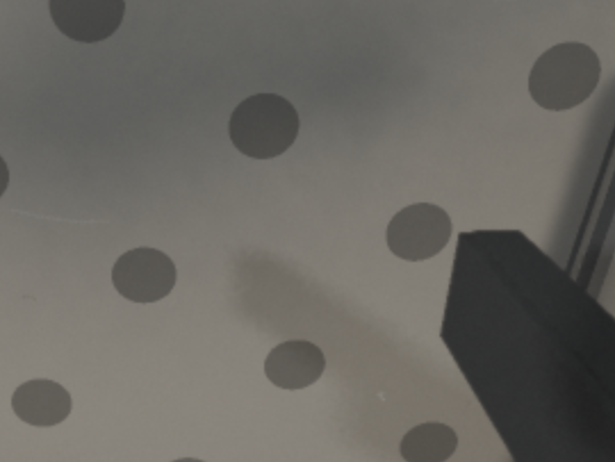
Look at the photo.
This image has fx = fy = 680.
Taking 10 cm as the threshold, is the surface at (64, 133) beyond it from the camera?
Yes.
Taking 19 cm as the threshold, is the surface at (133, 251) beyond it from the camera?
No.
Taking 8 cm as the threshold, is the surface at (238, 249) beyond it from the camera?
Yes.
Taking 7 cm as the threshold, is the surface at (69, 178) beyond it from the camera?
Yes.
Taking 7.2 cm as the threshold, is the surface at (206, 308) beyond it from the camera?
Yes.
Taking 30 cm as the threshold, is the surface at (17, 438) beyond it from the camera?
No.
